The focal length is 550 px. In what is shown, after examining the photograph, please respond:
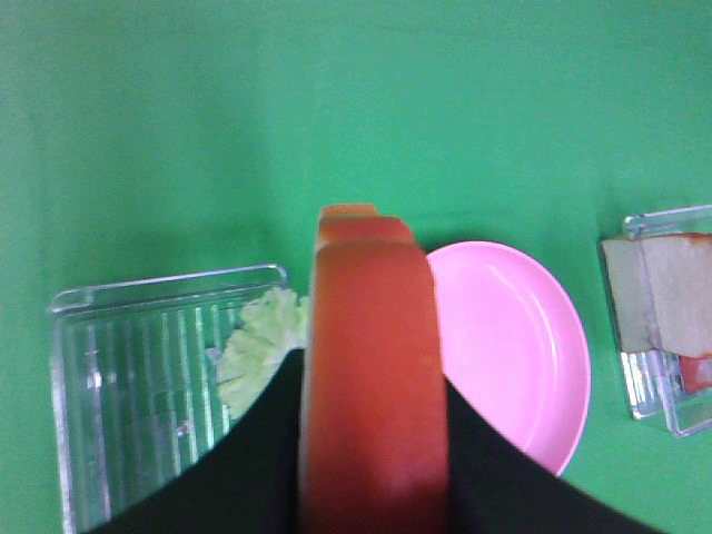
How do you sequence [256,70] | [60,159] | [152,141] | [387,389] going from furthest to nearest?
[256,70] > [152,141] > [60,159] > [387,389]

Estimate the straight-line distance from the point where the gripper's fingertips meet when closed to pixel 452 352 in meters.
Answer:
0.341

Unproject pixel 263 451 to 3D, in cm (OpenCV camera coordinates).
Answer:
(-1.3, 2.9, 7.8)

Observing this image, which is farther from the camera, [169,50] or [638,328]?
[638,328]

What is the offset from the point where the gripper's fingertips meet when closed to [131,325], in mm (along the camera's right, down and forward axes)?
(-145, 22, 240)

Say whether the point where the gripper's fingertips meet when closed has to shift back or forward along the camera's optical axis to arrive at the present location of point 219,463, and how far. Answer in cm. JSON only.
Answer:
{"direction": "back", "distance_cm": 4.6}

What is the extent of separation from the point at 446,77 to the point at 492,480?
0.458 meters

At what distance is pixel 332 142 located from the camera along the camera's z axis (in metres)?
0.434

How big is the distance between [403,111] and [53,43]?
0.260 metres

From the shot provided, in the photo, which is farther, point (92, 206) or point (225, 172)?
point (225, 172)

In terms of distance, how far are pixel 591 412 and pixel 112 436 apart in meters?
0.402

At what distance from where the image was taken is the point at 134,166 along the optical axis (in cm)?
37.3

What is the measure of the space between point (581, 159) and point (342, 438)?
0.531m

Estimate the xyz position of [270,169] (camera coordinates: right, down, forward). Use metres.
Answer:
(-0.062, -0.055, 0.412)

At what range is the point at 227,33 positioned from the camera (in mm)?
411

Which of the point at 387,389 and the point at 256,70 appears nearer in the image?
the point at 387,389

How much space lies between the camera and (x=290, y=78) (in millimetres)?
427

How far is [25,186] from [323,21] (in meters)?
0.250

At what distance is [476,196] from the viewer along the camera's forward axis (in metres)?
0.485

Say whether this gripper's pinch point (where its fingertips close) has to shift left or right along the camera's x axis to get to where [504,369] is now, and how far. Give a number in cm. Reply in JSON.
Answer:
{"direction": "right", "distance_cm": 12.7}

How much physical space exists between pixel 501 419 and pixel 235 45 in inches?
14.36

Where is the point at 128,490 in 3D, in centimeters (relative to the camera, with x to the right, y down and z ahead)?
(-14.1, 15.5, 34.8)

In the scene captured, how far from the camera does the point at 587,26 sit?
0.566 metres

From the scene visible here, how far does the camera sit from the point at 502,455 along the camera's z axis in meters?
0.077

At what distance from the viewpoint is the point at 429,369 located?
75mm

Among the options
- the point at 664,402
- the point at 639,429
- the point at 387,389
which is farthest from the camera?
the point at 639,429

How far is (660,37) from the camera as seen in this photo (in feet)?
2.001
